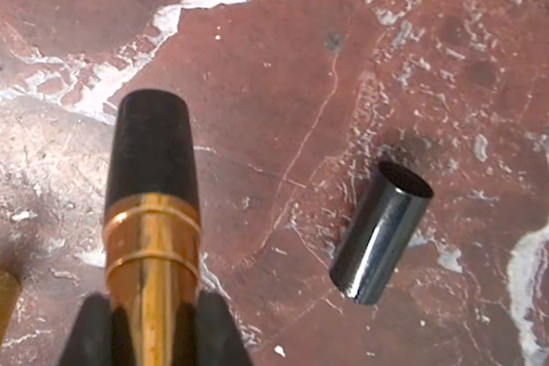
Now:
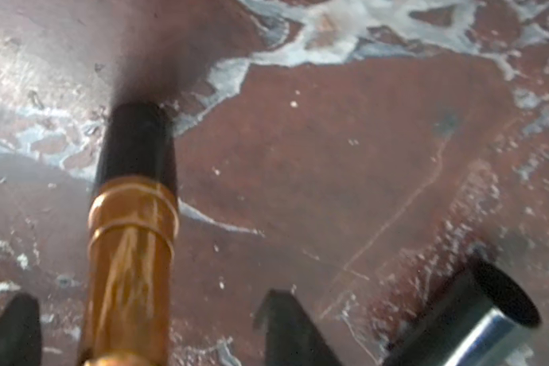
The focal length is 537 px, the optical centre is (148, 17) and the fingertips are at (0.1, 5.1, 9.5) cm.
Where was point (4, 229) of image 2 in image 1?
[22, 162]
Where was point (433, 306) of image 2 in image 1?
[360, 207]
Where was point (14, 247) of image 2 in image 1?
[30, 177]
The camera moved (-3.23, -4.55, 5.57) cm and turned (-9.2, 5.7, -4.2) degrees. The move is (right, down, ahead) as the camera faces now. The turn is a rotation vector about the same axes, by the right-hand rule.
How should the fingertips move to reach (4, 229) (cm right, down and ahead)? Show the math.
Same point in image 1: (22, 162)
Lens distortion: small
Corrected for the turn = (22, 162) rotated by (9.2, -5.7, 4.2) degrees = (-39, 64)
Parallax in y = 64 - 229 = -165 px
Pixels from centre = 64 - 17 = 47 px
Depth = (focal length * move down - pixels from centre * move ahead) / parallax = (537 * (-4.55) - 47 * 5.57) / (-165) = (-2443.35 - 261.79) / (-165) = -2705.14 / (-165) = 16.4 cm
Right of the camera: about -4.4 cm
Down from the camera: about 6.0 cm
From the fingertips = (right, down, depth) - fingertips = (-4.4, 6.0, 16.4) - (0.1, 5.1, 9.5) = (-4.5, 0.9, 6.9) cm
If I closed now, would that point be between the fingertips? no
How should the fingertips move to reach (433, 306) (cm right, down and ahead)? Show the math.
Same point in image 1: (360, 207)
Lens distortion: small
Corrected for the turn = (360, 207) rotated by (9.2, -5.7, 4.2) degrees = (283, 122)
Parallax in y = 122 - 306 = -184 px
Pixels from centre = 122 - 17 = 105 px
Depth = (focal length * move down - pixels from centre * move ahead) / parallax = (537 * (-4.55) - 105 * 5.57) / (-184) = (-2443.35 - 584.85) / (-184) = -3028.2 / (-184) = 16.5 cm
Right of the camera: about 8.8 cm
Down from the camera: about 8.4 cm
From the fingertips = (right, down, depth) - fingertips = (8.8, 8.4, 16.5) - (0.1, 5.1, 9.5) = (8.7, 3.3, 7.0) cm
If I closed now, would that point be between the fingertips? no
